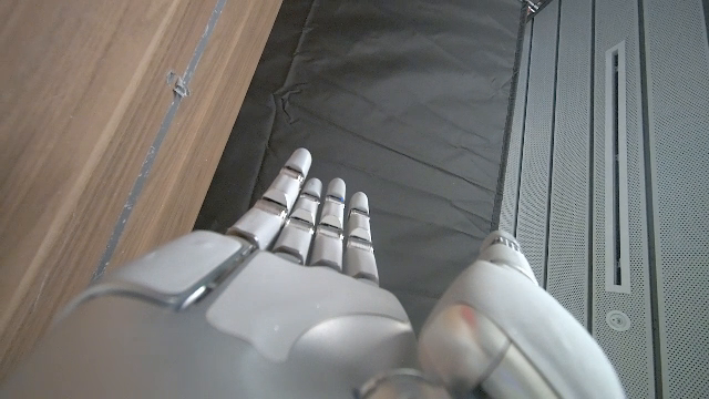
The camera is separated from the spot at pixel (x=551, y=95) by 1.61 meters.
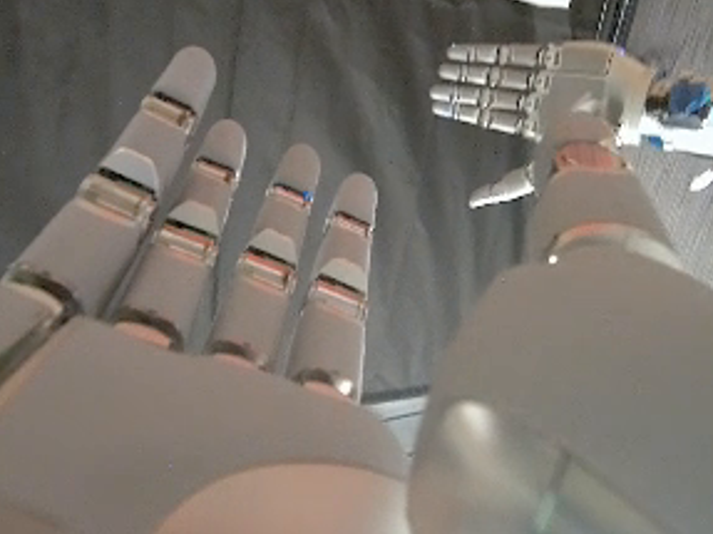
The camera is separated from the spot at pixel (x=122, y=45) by 0.72 meters.
